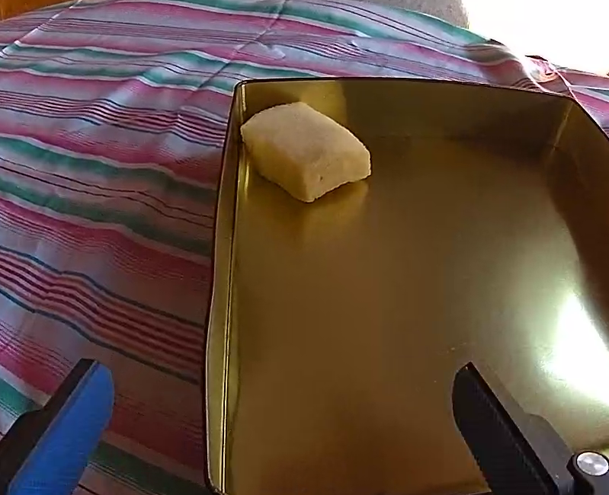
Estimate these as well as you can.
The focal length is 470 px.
<question>the camera and the pale yellow sponge near [306, 150] more than 70 centimetres apart? (yes/no)</question>
<answer>No.</answer>
<question>From the camera, how far is the gold tin tray near [436, 308]? No need to be exact.</question>
<answer>About 25 centimetres.</answer>
<question>depth from camera for the spot at pixel [584, 407]
No need to be exact.</question>
<answer>About 21 centimetres.</answer>
<question>Distance of the gold tin tray near [436, 308] relative to the pale yellow sponge near [306, 150]? No need to be exact.</question>
<answer>About 12 centimetres.</answer>
<question>What is the distance between the camera and the spot at pixel [597, 475]? No need to be exact.</question>
<answer>About 7 centimetres.</answer>
<question>Can you tell how far the spot at pixel [443, 135] is from the camera? No need to be exact.</question>
<answer>About 36 centimetres.</answer>
<question>Give the depth of the spot at pixel [267, 152] relative to the camera. No need to be exact.</question>
<answer>About 29 centimetres.</answer>
